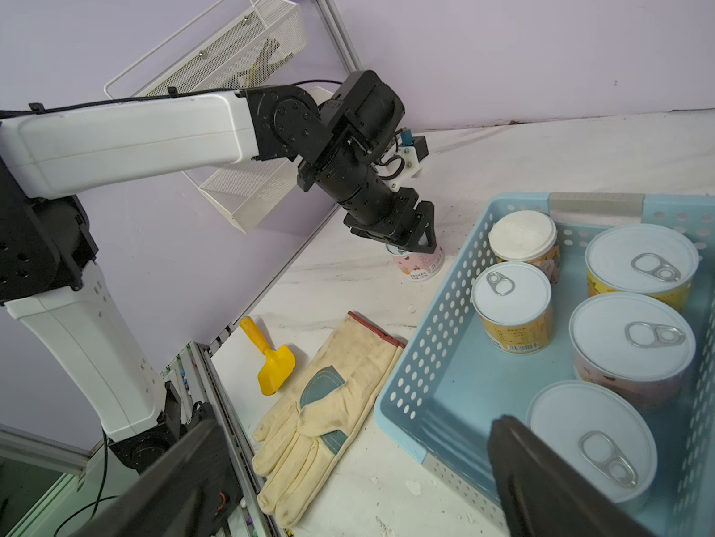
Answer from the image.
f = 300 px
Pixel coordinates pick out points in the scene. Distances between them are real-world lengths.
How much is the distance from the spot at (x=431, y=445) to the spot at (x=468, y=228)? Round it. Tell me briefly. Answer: 31 centimeters
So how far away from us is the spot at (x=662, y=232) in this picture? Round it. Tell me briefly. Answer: Looks like 28 centimeters.
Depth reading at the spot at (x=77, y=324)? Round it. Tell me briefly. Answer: About 29 centimeters.
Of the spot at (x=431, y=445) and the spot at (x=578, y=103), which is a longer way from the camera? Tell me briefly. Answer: The spot at (x=578, y=103), by depth.
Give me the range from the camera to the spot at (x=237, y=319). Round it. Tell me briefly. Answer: Estimated at 71 centimeters.
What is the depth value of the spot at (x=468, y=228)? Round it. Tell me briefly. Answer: Maybe 49 centimeters.
